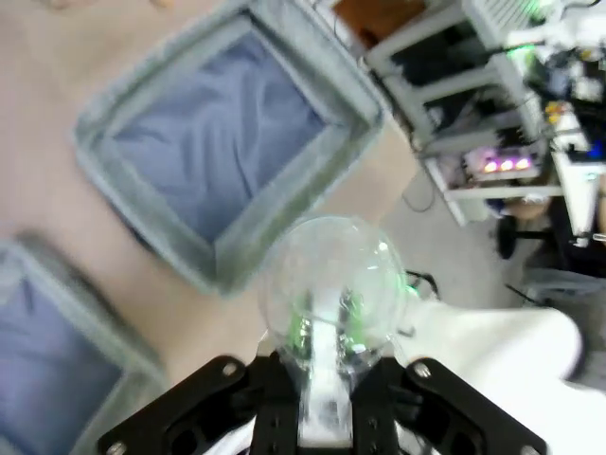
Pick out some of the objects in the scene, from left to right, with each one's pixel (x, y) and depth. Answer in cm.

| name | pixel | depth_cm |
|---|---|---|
| gray fabric storage bin | [71, 370] | 29.3 |
| gray fabric storage bin | [239, 123] | 37.9 |

